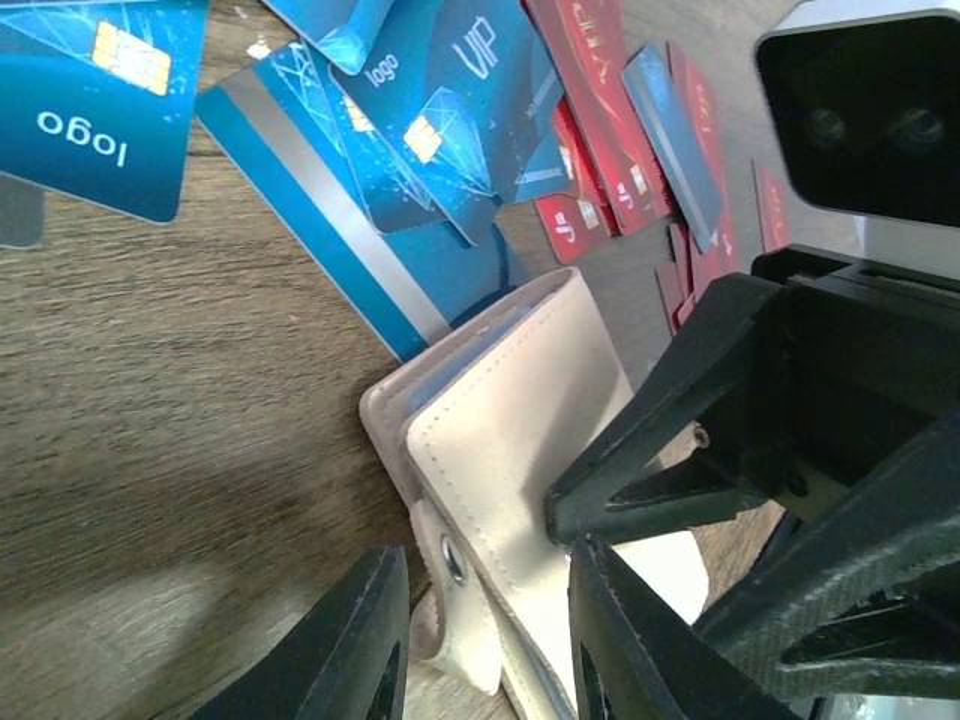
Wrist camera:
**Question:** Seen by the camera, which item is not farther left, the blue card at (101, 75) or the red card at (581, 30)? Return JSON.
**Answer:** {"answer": "the red card"}

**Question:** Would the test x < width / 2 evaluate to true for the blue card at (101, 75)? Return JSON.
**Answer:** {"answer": "yes"}

